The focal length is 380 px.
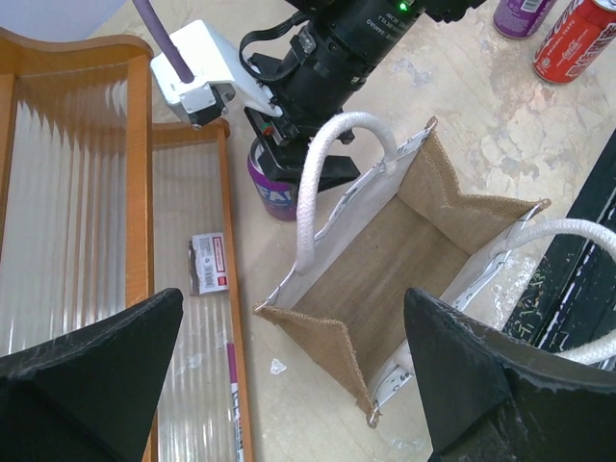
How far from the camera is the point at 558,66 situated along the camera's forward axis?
1.560 feet

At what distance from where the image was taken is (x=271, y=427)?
0.391m

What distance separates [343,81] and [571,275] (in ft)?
1.169

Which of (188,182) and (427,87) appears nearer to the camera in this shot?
(188,182)

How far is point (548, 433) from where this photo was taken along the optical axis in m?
0.061

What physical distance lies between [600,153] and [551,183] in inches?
3.18

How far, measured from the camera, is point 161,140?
482 mm

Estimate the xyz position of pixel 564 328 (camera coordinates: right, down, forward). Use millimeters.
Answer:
(277, 104, 407)

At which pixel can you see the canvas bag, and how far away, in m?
(385, 260), 0.438 m

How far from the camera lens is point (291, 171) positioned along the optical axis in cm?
28.8

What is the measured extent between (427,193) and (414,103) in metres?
0.193

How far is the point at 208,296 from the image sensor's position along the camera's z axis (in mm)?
433

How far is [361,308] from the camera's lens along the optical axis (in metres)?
0.422

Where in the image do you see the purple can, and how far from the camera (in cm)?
(275, 192), 37.6 cm

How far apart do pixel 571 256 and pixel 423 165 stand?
0.778 ft

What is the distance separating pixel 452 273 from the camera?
1.406 ft

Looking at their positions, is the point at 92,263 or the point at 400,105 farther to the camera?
the point at 400,105

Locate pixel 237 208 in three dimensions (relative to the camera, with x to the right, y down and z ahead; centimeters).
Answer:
(-9.4, -3.2, 46.7)

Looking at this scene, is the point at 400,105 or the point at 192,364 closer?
the point at 192,364
